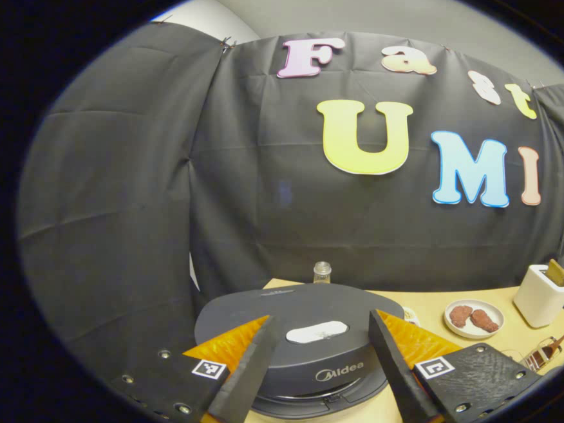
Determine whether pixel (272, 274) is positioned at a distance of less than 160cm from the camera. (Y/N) Y
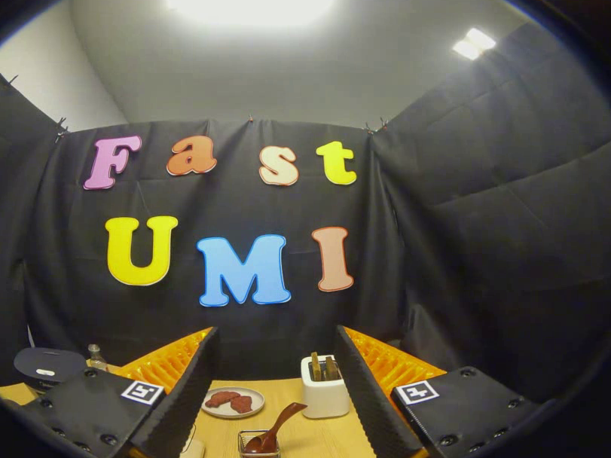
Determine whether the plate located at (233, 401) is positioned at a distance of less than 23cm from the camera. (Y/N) N
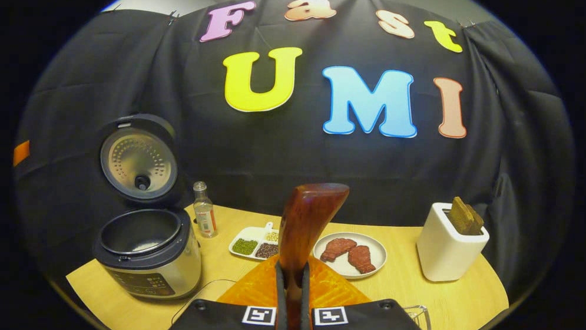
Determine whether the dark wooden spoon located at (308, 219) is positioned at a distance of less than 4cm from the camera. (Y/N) N
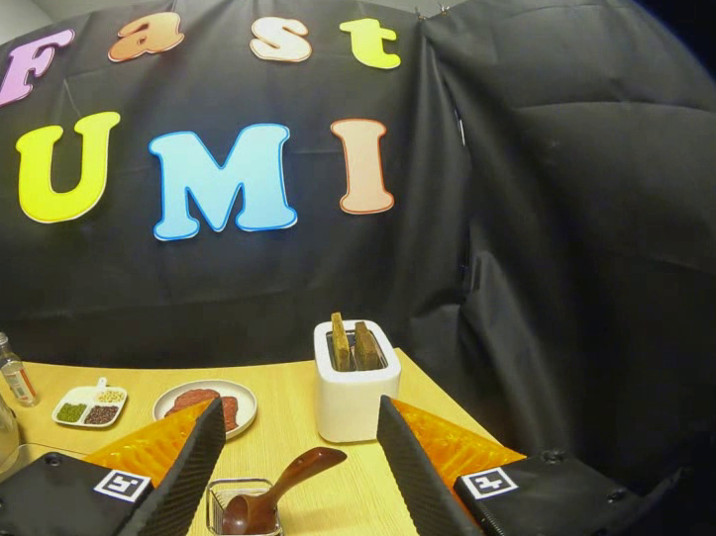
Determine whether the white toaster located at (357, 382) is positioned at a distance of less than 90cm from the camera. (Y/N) Y
